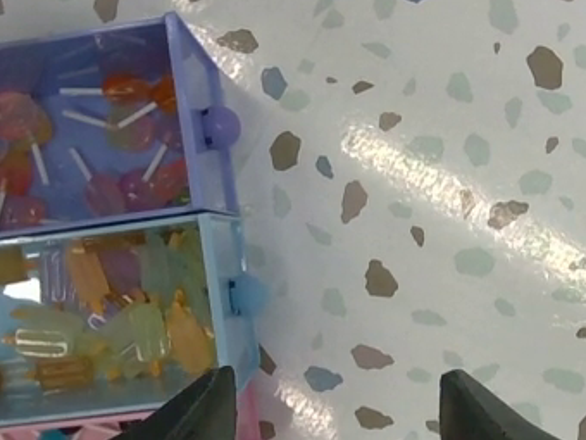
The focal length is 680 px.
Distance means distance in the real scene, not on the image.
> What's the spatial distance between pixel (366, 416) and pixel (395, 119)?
Straight line: 14.6 centimetres.
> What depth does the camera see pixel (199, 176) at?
Somewhere near 26.4 centimetres.
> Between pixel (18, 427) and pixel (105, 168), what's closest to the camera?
Pretty sure it's pixel (18, 427).
